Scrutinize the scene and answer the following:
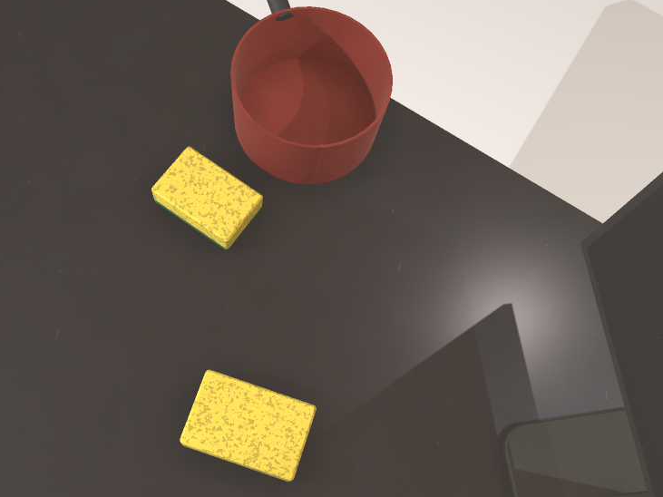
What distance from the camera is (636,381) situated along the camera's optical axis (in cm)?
68.4

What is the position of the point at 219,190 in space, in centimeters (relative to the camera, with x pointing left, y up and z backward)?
(11.9, 6.1, -83.4)

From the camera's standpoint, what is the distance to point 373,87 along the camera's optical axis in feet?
2.95

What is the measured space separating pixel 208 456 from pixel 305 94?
0.42 metres

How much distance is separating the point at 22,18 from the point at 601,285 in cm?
70.7

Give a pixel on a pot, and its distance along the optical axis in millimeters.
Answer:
[307, 91], 919 millimeters

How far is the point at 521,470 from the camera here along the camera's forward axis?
79.0 cm

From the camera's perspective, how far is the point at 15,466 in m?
0.75

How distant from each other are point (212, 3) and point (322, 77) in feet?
0.54

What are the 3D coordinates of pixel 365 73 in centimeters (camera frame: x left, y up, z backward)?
(-3.9, 20.0, -90.3)

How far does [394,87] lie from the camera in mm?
1790

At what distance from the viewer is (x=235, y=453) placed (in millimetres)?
746

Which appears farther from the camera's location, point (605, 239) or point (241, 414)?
point (241, 414)

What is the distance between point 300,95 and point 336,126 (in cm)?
5.6

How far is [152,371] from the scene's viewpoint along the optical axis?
2.611 ft

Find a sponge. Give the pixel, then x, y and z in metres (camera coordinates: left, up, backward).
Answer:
(208,198), at (0.130, 0.053, -0.830)

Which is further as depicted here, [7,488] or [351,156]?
[351,156]

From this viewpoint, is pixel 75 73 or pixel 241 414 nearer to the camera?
pixel 241 414

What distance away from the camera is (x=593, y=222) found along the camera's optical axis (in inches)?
35.58
